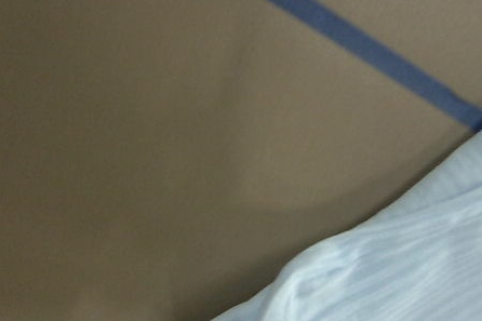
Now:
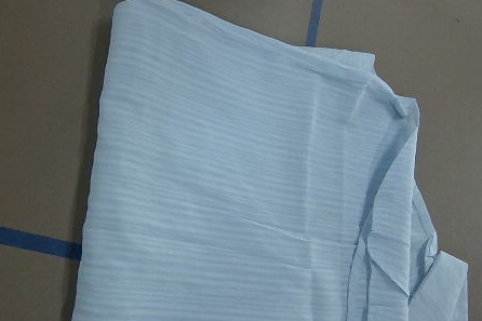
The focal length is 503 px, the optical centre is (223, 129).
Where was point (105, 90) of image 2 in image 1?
out of view
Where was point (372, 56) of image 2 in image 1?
out of view
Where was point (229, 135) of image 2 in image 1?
out of view
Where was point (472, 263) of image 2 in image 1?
out of view
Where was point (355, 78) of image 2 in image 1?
out of view
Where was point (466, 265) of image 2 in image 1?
out of view
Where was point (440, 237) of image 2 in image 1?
out of view
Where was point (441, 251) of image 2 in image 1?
out of view
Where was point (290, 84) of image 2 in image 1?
out of view
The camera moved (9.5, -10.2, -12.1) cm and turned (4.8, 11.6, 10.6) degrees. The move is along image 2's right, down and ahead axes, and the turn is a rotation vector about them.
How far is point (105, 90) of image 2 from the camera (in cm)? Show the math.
Match in image 1: out of view, so can't triangulate
Depth by eye ≈ 34.7 cm
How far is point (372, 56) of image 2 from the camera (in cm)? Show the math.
Match in image 1: out of view, so can't triangulate
Depth by eye ≈ 47.1 cm
